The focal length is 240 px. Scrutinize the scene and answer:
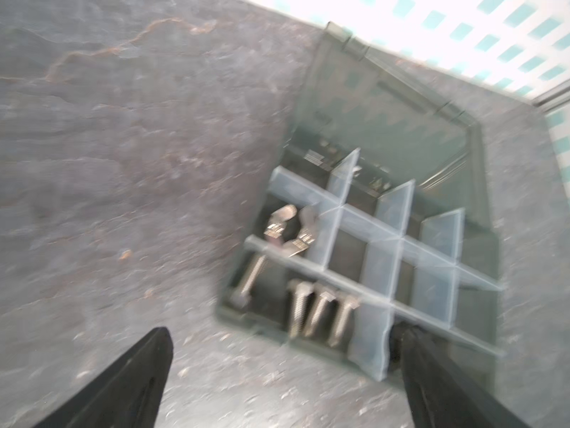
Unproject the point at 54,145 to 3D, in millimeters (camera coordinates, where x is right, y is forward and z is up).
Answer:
(-218, 223, 60)

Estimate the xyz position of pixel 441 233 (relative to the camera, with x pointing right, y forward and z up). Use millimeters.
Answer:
(190, 291, -22)

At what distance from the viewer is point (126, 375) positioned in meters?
0.075

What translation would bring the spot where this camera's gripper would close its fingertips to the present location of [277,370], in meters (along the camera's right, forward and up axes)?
(-0.006, 0.144, -0.096)

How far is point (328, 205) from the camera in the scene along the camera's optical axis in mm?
241

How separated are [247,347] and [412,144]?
340 mm

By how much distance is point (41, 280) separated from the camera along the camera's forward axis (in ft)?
0.657

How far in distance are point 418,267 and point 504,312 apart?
165 mm

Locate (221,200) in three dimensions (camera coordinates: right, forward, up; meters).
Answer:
(-0.069, 0.258, 0.014)

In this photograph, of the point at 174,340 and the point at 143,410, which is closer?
the point at 143,410

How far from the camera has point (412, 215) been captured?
324mm

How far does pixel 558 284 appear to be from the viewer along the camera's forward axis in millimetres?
393

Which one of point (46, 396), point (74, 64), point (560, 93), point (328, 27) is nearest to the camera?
point (46, 396)

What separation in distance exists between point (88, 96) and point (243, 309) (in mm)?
257

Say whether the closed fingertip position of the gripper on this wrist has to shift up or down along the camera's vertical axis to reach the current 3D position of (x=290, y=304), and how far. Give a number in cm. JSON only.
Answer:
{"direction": "down", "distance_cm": 3.8}

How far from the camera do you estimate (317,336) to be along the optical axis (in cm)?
25.5

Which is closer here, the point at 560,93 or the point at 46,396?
the point at 46,396

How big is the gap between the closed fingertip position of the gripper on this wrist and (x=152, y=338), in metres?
0.048

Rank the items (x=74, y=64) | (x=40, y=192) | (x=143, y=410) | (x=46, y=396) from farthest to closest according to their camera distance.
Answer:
1. (x=74, y=64)
2. (x=40, y=192)
3. (x=46, y=396)
4. (x=143, y=410)

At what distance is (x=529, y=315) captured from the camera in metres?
0.359

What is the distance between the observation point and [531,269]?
381 mm

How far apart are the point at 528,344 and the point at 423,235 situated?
0.221 meters

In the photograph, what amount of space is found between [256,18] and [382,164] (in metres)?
0.259

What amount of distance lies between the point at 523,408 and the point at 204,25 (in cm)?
61.9

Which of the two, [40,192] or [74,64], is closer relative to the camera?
[40,192]

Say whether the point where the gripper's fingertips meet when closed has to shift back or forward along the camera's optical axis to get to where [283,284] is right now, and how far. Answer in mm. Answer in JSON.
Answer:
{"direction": "forward", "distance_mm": 160}

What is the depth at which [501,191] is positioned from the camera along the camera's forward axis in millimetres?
401
